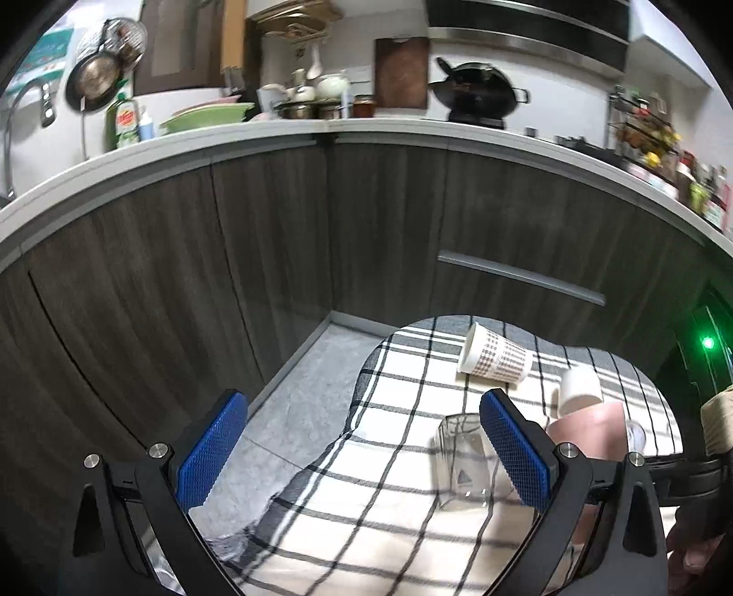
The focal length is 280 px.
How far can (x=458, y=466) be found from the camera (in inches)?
8.74

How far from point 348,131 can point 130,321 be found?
29.00 inches

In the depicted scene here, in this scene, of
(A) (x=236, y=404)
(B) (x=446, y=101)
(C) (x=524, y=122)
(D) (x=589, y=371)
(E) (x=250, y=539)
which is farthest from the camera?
(C) (x=524, y=122)

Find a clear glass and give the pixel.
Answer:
[462, 462]

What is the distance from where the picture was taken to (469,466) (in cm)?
21.4

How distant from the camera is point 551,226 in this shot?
0.639m

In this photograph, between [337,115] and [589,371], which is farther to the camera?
[337,115]

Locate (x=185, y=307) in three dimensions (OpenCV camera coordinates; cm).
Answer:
(-35.8, -0.8, 48.8)

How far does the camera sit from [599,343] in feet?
2.382

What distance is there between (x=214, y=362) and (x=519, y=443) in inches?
26.27

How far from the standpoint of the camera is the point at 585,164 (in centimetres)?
48.3

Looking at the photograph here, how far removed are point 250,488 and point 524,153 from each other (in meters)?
1.178

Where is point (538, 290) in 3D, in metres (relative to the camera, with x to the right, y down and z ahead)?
(0.544, -0.065, 0.750)

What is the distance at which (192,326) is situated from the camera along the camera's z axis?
0.516m

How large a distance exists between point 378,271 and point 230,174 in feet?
1.935

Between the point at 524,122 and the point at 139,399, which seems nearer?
the point at 139,399

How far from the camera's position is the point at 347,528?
0.690 feet

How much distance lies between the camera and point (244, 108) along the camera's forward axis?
2.330 ft
